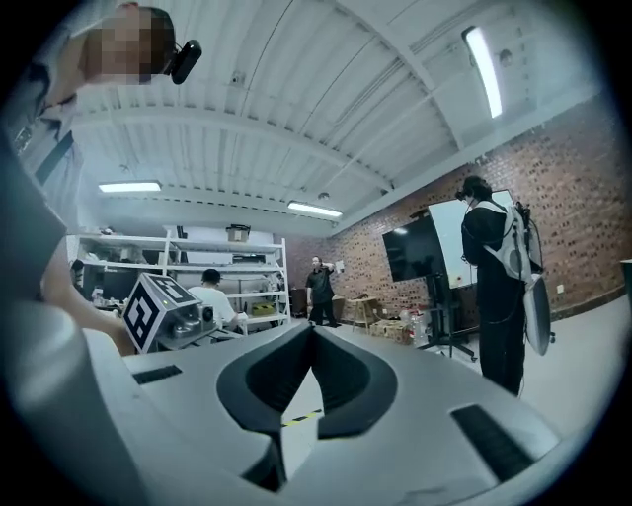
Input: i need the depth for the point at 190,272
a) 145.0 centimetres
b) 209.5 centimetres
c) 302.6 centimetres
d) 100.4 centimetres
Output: b) 209.5 centimetres
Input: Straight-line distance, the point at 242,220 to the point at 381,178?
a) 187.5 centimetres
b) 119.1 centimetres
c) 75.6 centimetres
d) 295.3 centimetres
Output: d) 295.3 centimetres
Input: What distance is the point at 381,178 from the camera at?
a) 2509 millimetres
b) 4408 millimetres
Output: a) 2509 millimetres
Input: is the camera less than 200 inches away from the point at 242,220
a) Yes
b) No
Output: a) Yes
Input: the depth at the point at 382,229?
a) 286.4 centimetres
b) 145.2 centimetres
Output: a) 286.4 centimetres
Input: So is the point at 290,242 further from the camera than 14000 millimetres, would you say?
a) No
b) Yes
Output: a) No
